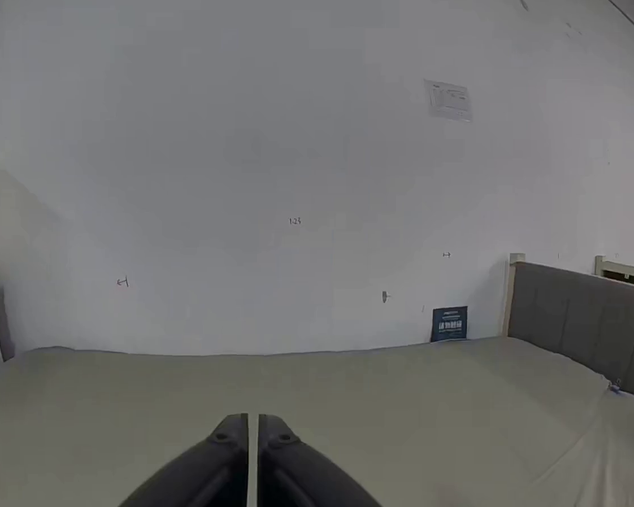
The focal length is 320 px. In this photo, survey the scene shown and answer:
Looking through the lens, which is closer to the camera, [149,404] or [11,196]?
[149,404]

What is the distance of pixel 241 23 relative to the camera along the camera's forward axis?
3.354ft

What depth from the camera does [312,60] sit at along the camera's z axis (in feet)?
3.56

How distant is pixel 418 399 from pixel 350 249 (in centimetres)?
57.6

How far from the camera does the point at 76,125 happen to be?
0.93 metres

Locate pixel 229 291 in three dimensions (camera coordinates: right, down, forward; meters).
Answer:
(-0.305, 0.132, 1.083)

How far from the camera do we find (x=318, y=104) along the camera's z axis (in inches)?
43.38

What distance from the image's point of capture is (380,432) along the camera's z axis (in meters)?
0.61

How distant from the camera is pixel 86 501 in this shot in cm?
31.2

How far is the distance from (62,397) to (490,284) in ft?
5.26

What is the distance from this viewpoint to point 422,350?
1.10 metres

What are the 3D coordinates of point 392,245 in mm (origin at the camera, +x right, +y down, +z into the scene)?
(282, -33, 1186)

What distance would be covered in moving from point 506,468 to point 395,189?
0.95 meters

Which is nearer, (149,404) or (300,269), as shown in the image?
(149,404)

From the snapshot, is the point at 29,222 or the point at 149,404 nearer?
the point at 149,404

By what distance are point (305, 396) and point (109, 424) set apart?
0.49 m

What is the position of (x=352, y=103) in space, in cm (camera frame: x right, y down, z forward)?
(14.8, -56.0, 112.4)

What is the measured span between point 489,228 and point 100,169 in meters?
1.56

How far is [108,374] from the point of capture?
788 mm

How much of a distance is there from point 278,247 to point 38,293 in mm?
994

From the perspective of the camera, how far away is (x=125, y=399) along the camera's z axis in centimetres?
66.5
